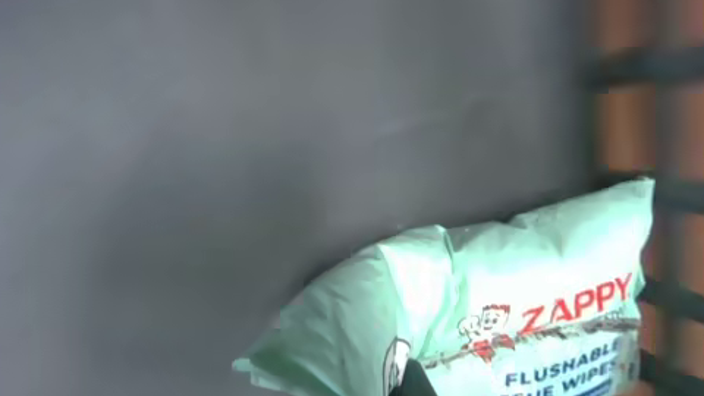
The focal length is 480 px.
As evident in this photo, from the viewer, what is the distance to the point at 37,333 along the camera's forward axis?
0.111 meters

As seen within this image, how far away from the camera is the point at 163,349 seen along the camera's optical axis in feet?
0.395

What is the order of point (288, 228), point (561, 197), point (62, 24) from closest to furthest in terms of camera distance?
point (62, 24)
point (288, 228)
point (561, 197)

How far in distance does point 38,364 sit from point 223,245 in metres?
0.050

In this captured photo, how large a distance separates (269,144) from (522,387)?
97mm

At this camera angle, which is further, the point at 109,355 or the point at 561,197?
the point at 561,197

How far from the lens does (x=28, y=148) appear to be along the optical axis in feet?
0.342

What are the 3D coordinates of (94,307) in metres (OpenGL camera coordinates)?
(-0.061, -0.026, -0.114)

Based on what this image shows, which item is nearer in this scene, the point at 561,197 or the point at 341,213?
the point at 341,213

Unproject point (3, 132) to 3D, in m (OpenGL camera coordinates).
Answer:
(-0.072, 0.013, -0.102)

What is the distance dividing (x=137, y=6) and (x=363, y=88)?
0.054 metres

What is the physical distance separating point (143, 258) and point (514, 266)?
0.095m

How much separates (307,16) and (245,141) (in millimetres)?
33

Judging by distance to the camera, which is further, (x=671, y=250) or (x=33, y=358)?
(x=671, y=250)

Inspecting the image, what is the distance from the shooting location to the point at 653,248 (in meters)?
0.143

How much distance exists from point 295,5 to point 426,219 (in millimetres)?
67

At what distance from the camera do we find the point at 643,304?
14.9 centimetres

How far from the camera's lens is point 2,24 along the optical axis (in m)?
0.099

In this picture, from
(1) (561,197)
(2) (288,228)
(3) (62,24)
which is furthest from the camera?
(1) (561,197)

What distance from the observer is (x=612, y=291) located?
139mm

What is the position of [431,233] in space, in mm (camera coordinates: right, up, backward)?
(22, -10, -131)

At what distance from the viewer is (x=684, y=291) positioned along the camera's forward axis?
13.7 centimetres

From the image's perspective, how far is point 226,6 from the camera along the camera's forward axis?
0.111 m
